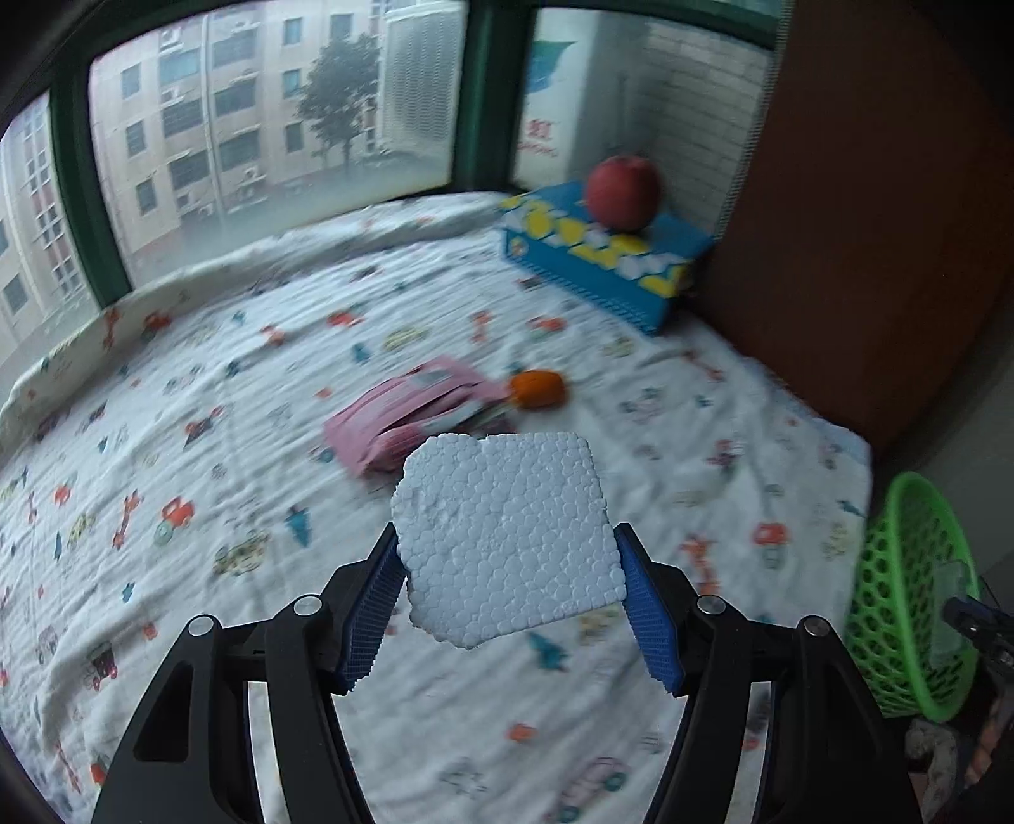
Is the white foam square nearer the camera than the patterned bed sheet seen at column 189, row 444, or is it the reverse?
[a] the patterned bed sheet
[b] the white foam square
[b] the white foam square
Measure the straight-line distance from the pink wrapper seen at column 405, row 418 to the red apple seen at column 625, row 189.
[a] 12 inches
[b] 2 inches
[c] 5 inches
[d] 1 inch
[a] 12 inches
Ranking the pink wrapper and the red apple by distance from the camera, which comes out farther?
[a] the pink wrapper
[b] the red apple
[b] the red apple
